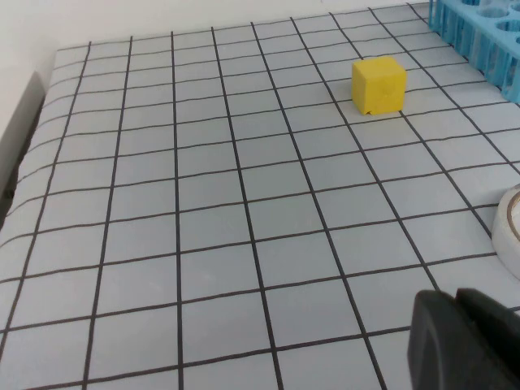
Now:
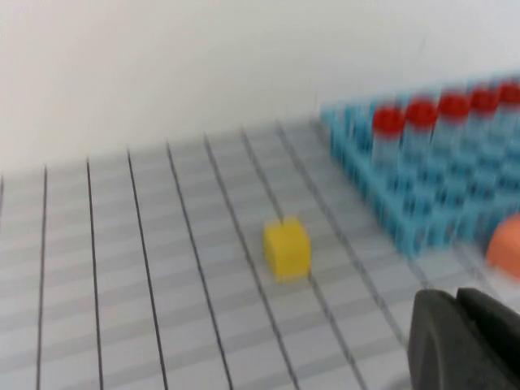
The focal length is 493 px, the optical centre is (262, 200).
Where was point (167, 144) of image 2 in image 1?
[252, 23]
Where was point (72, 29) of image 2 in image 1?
out of view
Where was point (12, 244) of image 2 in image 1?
[96, 88]
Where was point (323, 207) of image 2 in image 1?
[419, 68]
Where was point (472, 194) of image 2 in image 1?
out of view
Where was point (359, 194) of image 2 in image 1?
[460, 59]
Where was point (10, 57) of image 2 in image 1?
out of view
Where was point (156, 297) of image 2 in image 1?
[235, 128]
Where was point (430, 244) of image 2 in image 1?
out of view
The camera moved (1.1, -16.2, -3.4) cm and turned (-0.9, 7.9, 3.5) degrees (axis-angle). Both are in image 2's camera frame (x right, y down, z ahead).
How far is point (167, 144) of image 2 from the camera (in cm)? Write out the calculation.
In image 1: (252, 23)
Lens distortion: small
Corrected for the turn = (252, 23) rotated by (0.9, -7.9, -3.5) degrees = (172, 15)
Disparity in y = 15 - 144 = -129 px
Pixels from centre = 15 - 200 = -185 px
Depth = (focal length * move down - pixels from centre * move ahead) / disparity = (493 * (-16.2) - (-185) * (-3.4)) / (-129) = (-7986.6 - 629) / (-129) = -8615.6 / (-129) = 66.8 cm
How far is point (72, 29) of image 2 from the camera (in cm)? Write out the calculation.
In image 1: out of view, so can't triangulate
Depth by eye: about 54.7 cm
